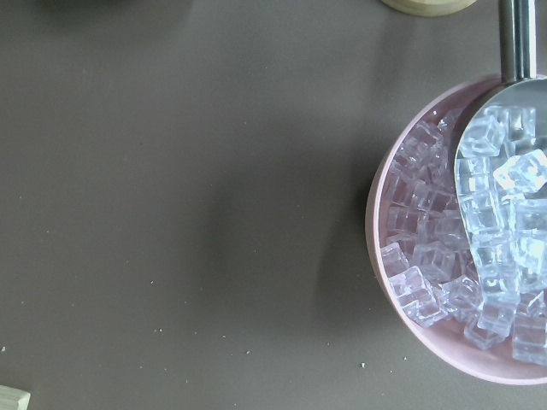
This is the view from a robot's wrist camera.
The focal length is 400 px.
I need to know which of the spot at column 200, row 185 and the spot at column 458, row 166 is farther from the camera.
spot at column 200, row 185
Kindly provide the distance between the spot at column 200, row 185 and the spot at column 326, row 107. Use cm. Number only.
12.8
The spot at column 27, row 52 is how far from the camera? Use cm. Number only.
32.2
Guess how far the spot at column 150, row 285 is from the lens. Use cm. Number only.
32.4
Say the depth of the spot at column 302, row 191. Use cm. Number only.
33.9
